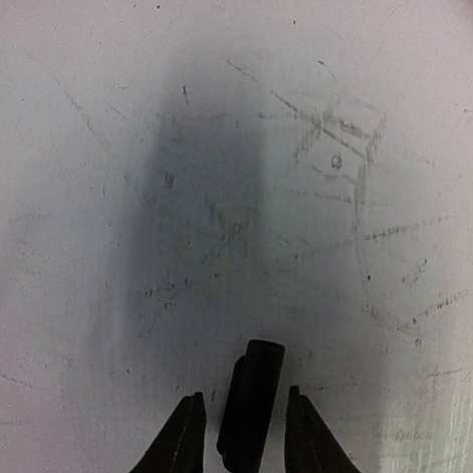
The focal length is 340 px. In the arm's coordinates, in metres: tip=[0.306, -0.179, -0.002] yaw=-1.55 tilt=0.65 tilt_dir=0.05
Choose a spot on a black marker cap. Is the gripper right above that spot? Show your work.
Black marker cap: at (252, 407)
Spot straight below the gripper: (249, 407)
Error right in the picture: about 0.001 m
Error up in the picture: about 0.001 m
Picture right, in the arm's axes = (cos(yaw), sin(yaw)) = (cos(-1.55), sin(-1.55)) = (0.021, -1.000)
Picture up, in the arm's axes = (-sin(yaw), cos(yaw)) = (1.000, 0.021)
Move = error right * picture right + error up * picture up = 0.001 * (0.021, -1.000) + 0.001 * (1.000, 0.021) = (0.001, -0.001) m
New position = tip + move = (0.306, -0.179) + (0.001, -0.001) = (0.307, -0.180) m
Distance to move = sqrt(0.001^2 + (-0.001)^2) = 0.001 m
Lined up (within 0.02 m)? 0.001 < 0.02, so yes
